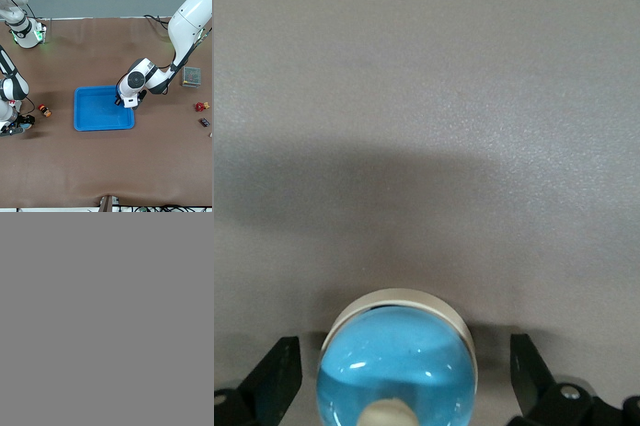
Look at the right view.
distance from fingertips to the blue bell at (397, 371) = 1.8 inches
